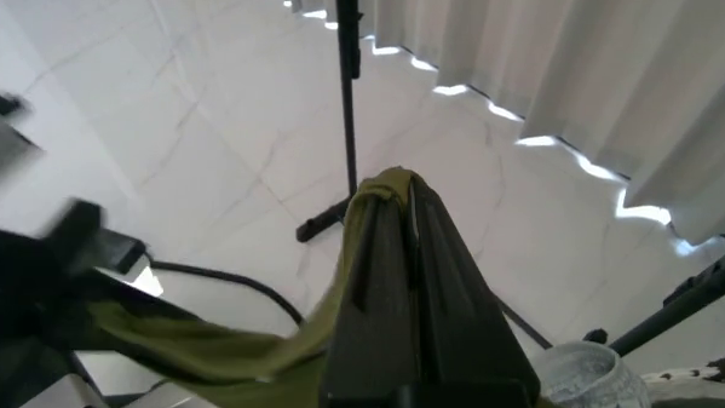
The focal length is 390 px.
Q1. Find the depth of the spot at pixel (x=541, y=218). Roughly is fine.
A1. 1.17 meters

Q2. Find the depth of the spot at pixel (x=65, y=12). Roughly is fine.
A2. 2.09 meters

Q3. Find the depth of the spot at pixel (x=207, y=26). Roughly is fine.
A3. 1.96 meters

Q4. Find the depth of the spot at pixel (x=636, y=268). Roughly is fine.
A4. 1.05 meters

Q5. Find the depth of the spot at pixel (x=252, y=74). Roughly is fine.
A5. 1.68 meters

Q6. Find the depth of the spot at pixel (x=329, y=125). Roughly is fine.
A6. 1.46 meters

